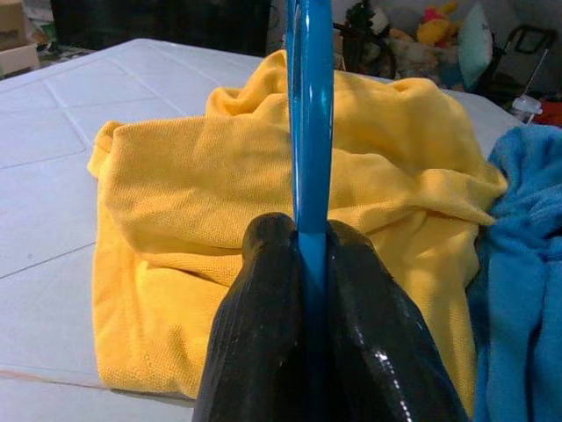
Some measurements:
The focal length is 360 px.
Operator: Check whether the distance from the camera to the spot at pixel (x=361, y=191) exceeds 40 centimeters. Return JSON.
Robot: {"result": false}
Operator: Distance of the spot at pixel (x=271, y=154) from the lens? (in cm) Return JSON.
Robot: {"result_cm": 18.4}
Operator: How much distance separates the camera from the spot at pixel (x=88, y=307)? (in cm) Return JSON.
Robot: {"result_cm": 16.0}
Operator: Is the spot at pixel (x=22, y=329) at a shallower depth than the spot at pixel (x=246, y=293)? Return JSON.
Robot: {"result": false}
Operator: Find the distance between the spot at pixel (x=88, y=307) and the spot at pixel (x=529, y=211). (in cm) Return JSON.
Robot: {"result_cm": 22.9}
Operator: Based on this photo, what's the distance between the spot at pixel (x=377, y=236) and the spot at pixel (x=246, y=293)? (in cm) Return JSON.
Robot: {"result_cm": 10.7}
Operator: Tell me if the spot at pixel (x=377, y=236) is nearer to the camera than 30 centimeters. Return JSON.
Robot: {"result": true}
